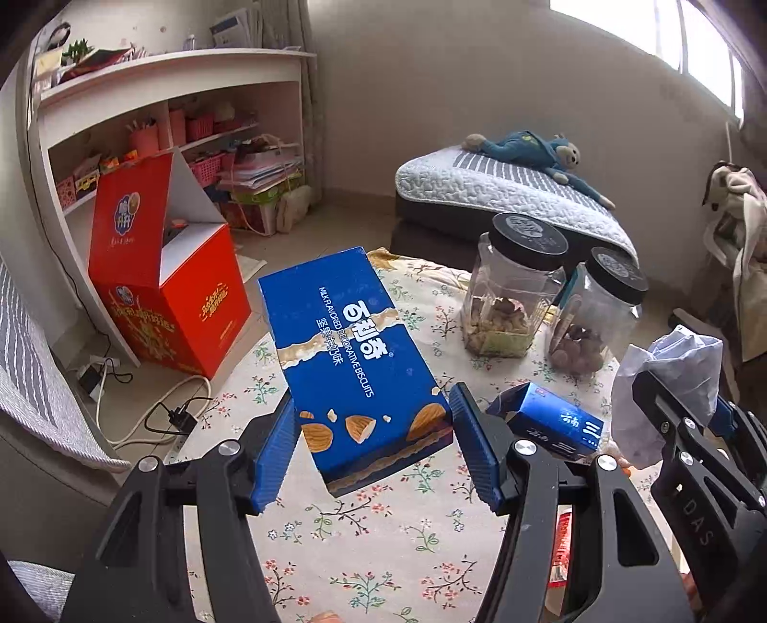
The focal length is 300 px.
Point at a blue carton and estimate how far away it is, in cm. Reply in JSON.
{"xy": [371, 407], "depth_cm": 10.6}
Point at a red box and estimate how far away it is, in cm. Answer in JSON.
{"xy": [177, 299], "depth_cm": 48.1}
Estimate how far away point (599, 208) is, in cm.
52.1
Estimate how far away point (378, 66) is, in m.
0.847
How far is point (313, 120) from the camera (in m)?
1.038
